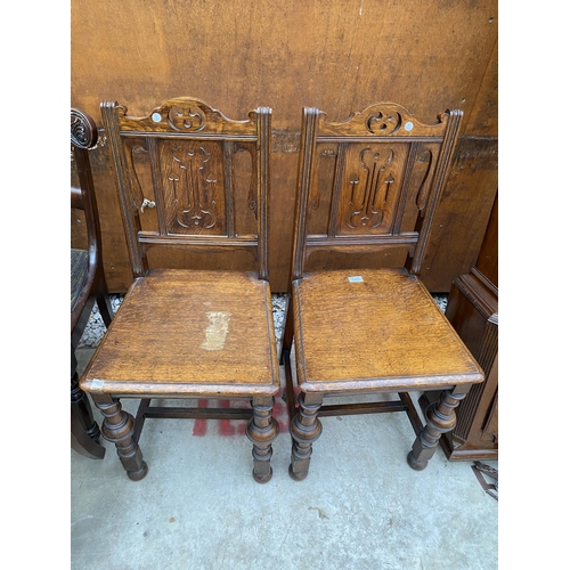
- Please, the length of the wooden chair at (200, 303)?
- 88 centimetres
